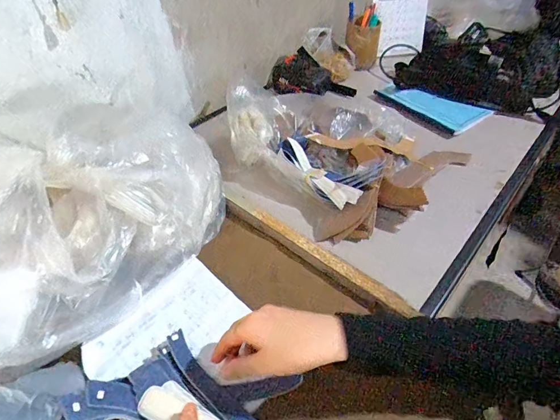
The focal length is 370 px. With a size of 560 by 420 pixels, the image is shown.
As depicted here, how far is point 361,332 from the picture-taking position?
0.39m

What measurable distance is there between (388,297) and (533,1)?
2.928 feet

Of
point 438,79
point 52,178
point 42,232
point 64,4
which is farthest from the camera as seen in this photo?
point 438,79

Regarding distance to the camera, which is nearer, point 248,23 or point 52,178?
point 52,178

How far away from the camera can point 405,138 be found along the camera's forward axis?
65.9cm

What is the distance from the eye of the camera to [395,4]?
0.83 meters

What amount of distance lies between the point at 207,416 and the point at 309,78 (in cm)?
62.7

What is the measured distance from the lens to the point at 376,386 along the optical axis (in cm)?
37.5

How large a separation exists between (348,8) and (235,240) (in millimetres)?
621

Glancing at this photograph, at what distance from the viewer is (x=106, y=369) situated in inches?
16.44

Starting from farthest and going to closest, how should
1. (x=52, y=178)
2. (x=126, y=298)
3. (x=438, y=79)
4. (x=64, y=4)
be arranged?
(x=438, y=79)
(x=64, y=4)
(x=126, y=298)
(x=52, y=178)

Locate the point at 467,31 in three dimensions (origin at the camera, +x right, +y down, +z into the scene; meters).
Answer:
(0.465, -0.442, 0.878)

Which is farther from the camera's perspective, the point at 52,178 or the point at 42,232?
the point at 52,178

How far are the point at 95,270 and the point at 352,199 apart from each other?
313 mm

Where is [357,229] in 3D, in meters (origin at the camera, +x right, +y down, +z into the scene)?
(0.109, 0.027, 0.509)

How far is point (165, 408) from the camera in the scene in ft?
1.20

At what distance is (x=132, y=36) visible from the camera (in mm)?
604

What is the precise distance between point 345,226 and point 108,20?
1.516ft

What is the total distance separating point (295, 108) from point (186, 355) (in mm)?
466

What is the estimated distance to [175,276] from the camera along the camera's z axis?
0.48 metres

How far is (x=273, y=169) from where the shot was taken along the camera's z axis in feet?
1.86

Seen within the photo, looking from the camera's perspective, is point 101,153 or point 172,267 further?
point 172,267

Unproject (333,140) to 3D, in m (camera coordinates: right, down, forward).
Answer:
(0.088, -0.114, 0.597)
